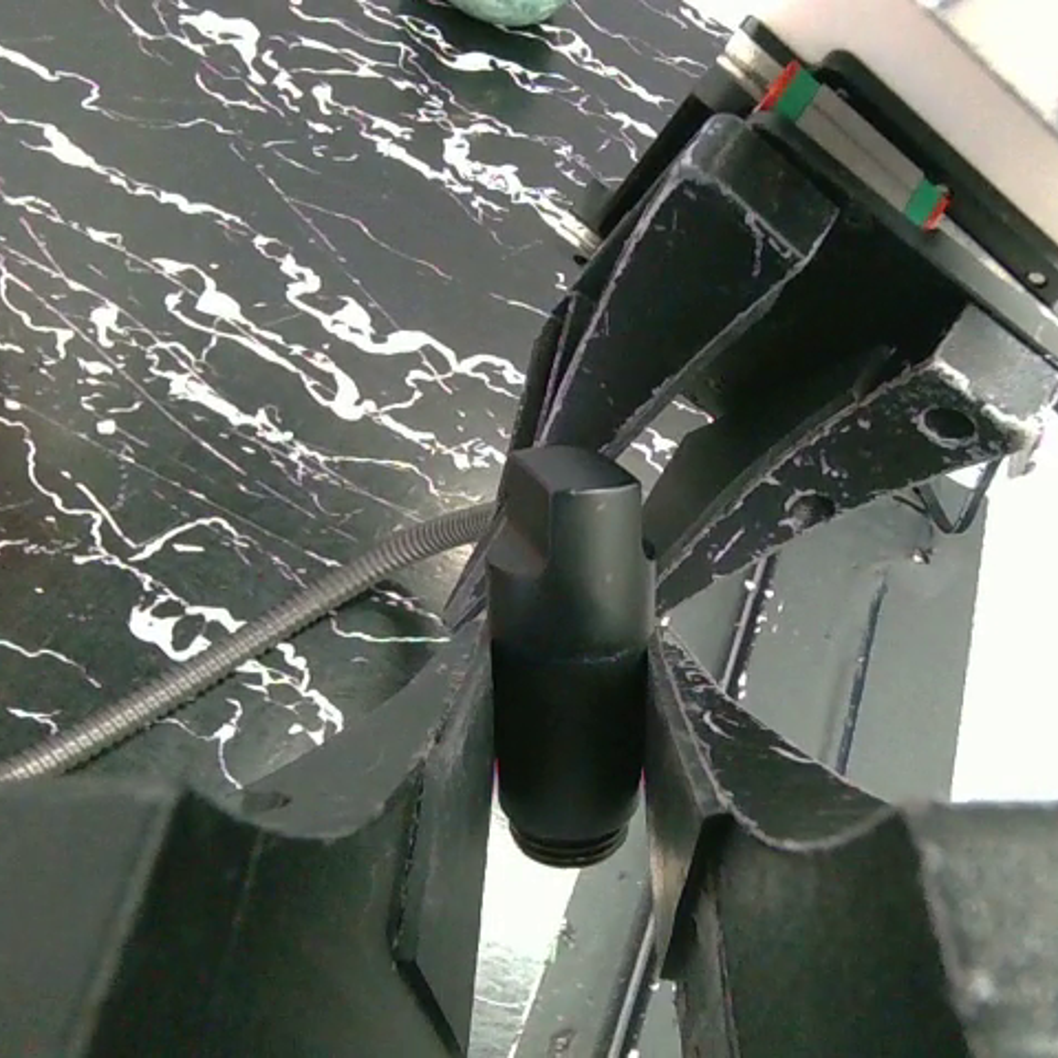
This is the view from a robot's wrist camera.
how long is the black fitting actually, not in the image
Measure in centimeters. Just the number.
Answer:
6.4
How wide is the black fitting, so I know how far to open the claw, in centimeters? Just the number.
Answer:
2.2
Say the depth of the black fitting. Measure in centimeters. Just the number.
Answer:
11.6
